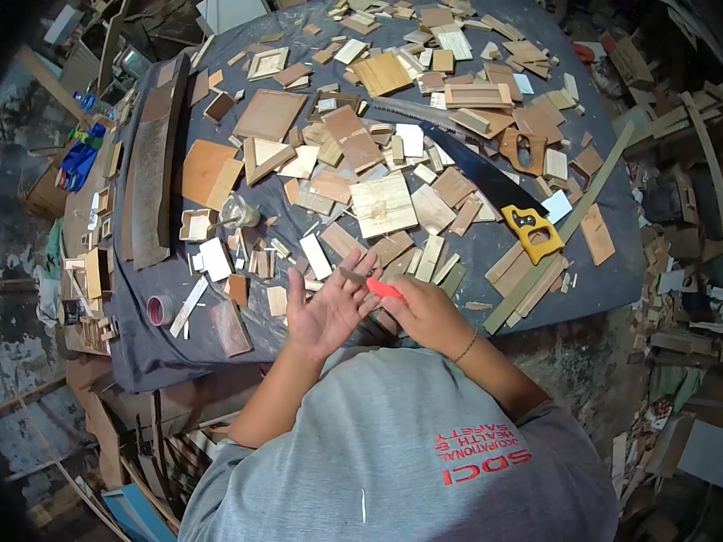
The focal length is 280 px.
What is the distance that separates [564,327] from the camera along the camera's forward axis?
3.986ft

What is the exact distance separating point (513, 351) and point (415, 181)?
110.9 cm

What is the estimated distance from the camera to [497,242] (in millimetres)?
561

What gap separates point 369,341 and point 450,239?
279mm

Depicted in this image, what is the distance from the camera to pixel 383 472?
0.189m

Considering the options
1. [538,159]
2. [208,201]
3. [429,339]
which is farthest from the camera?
[208,201]

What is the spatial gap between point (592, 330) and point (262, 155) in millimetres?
1786

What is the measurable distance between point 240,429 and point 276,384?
105mm

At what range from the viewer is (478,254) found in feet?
1.856

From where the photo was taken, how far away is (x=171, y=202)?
652mm

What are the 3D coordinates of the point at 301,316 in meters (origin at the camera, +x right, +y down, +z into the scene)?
(-0.078, 0.059, 0.353)

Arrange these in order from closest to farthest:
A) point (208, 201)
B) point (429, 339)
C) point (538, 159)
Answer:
point (429, 339)
point (538, 159)
point (208, 201)

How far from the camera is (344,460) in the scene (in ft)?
0.668

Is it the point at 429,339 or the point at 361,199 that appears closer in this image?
the point at 429,339

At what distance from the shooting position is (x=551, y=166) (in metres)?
0.514

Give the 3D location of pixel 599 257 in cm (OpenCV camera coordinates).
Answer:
(60.6, -4.0, 51.7)

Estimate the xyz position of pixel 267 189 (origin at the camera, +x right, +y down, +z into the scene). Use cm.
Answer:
(-22.7, -19.6, 62.4)

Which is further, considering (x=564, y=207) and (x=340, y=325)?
(x=564, y=207)

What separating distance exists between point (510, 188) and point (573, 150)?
0.862 feet

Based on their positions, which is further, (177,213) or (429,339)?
(177,213)

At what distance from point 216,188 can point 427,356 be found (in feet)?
2.030

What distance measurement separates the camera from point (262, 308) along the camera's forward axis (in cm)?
61.7

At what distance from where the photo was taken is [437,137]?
57.1 centimetres
